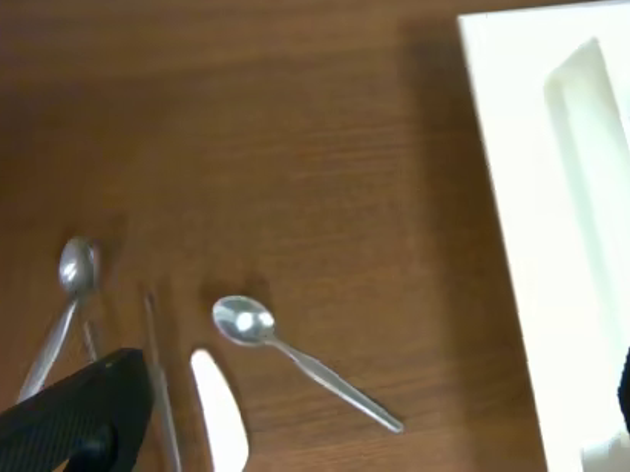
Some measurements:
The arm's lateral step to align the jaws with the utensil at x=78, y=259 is 20.7 centimeters to the left.
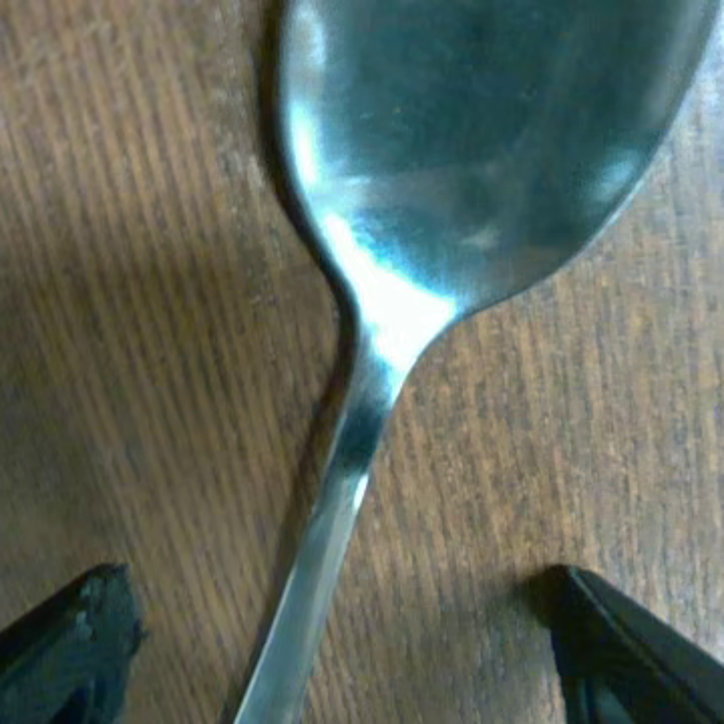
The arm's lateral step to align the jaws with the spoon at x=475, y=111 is 1.6 centimeters to the right.
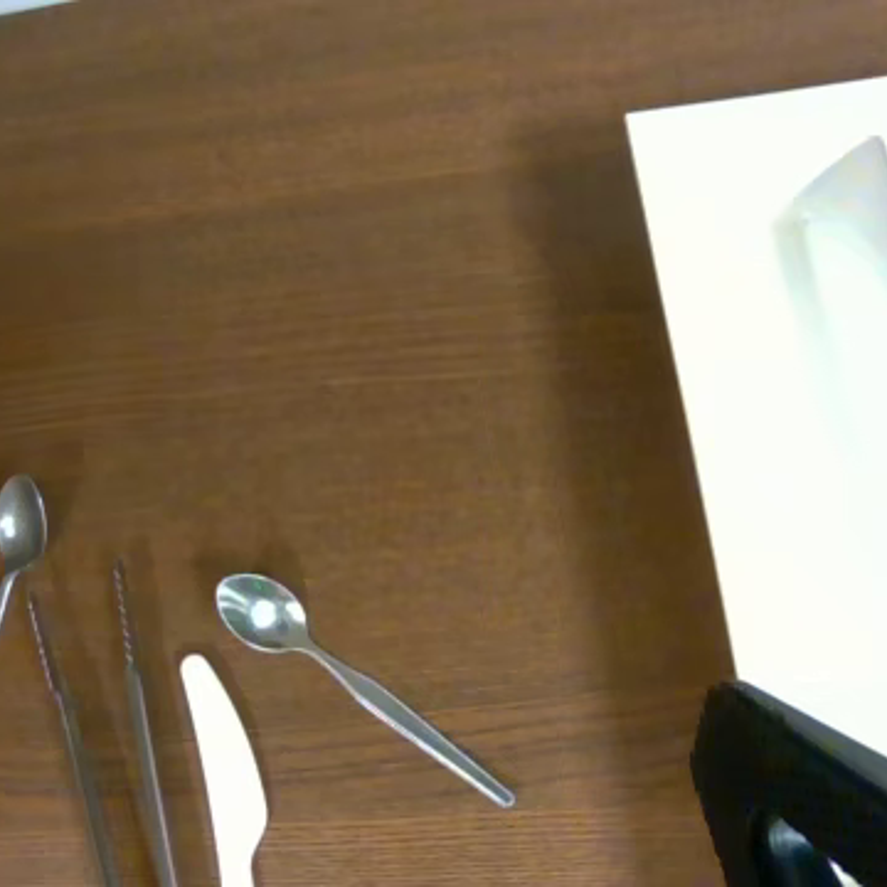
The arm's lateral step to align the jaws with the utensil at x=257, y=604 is 2.8 centimeters to the left.
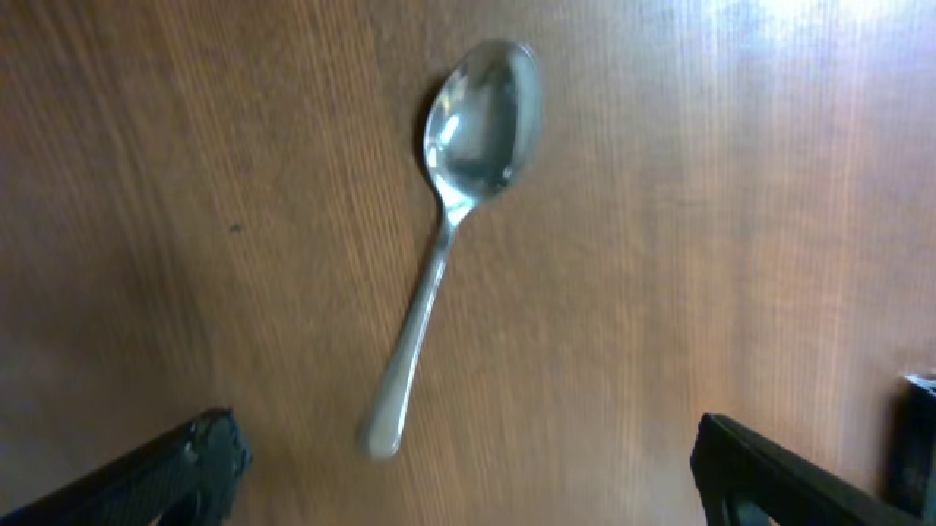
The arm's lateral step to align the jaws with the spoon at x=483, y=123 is 0.7 centimeters to the right.
